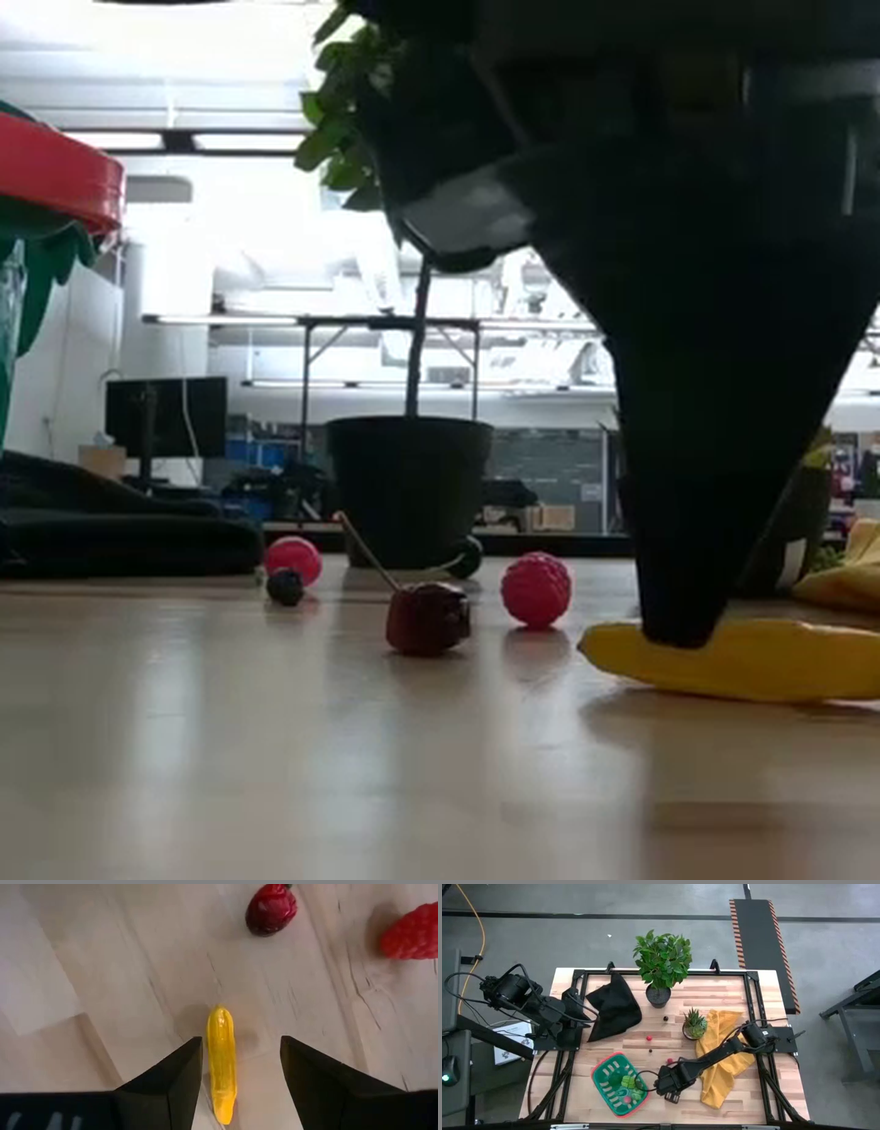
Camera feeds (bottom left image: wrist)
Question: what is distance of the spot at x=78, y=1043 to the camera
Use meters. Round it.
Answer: 0.12m.

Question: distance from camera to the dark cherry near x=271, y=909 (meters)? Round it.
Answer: 0.09m.

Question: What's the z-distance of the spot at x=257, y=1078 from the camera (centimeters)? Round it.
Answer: 13cm.

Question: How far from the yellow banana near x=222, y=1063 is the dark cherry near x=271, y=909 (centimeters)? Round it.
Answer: 7cm.

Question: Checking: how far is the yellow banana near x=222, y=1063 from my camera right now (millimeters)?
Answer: 112mm.

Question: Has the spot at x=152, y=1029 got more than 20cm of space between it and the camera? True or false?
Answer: False.

